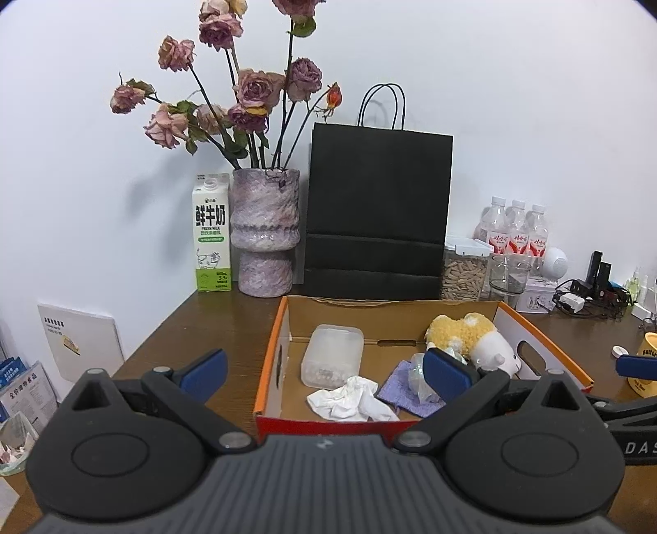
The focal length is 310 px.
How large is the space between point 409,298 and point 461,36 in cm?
62.1

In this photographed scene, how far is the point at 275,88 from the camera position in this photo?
1.303ft

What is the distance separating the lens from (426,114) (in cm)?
57.3

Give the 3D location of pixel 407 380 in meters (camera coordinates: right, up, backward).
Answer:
(0.096, -0.124, -0.337)

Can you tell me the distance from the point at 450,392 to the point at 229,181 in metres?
0.564

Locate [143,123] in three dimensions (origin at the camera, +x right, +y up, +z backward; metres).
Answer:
(-0.448, 0.372, -0.587)

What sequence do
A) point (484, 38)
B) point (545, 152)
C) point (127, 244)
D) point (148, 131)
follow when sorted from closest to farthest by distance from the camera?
point (148, 131)
point (484, 38)
point (545, 152)
point (127, 244)

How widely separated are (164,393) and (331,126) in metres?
0.519

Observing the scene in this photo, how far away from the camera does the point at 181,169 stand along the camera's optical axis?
0.623m

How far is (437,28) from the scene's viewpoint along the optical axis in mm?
497

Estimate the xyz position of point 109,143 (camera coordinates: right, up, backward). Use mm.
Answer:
(-567, 343, -599)

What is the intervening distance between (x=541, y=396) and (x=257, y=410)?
0.187m

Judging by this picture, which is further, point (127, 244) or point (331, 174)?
point (127, 244)

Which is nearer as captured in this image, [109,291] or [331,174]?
[331,174]

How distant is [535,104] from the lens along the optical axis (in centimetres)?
53.6

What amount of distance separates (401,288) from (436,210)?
0.160m

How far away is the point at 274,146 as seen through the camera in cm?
57.2

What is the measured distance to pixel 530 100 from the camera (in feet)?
1.752

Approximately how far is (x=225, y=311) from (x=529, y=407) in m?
0.516

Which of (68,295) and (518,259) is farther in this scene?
(68,295)

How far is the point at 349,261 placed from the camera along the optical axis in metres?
0.559

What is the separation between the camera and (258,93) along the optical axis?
383 millimetres

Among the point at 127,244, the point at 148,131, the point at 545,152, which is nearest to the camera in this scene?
the point at 148,131
